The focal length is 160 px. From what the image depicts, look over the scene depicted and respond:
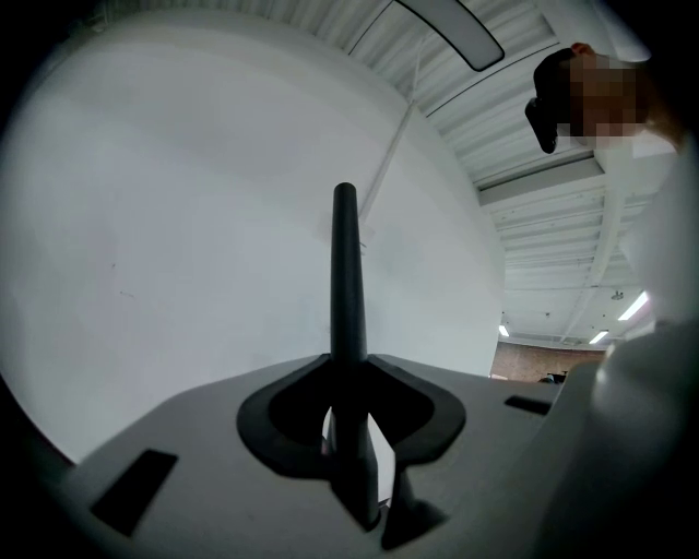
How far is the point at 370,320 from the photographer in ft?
1.671

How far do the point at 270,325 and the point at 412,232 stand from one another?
2.004 feet

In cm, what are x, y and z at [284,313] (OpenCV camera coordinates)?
(-15.7, 8.8, 37.7)

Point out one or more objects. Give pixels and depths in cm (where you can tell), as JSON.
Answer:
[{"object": "flat black nozzle", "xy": [345, 273], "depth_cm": 10.1}, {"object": "person", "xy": [660, 207]}, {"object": "ribbed ceiling", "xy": [525, 143]}, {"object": "plain white wall", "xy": [164, 240]}]

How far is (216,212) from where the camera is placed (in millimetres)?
307

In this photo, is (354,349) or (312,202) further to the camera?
(312,202)

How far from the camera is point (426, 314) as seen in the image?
66.7cm

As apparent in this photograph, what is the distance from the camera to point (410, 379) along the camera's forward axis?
0.065 m

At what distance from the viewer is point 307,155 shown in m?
0.428

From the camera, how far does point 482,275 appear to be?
112.0 cm

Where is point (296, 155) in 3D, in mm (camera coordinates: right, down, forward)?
(-157, -361, 410)

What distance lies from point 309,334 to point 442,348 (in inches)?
27.73

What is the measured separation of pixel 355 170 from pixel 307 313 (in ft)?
1.621

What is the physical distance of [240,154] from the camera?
330 millimetres

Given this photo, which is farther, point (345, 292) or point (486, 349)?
point (486, 349)

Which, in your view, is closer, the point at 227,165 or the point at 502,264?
the point at 227,165

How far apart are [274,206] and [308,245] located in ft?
0.432

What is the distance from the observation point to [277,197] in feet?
1.255
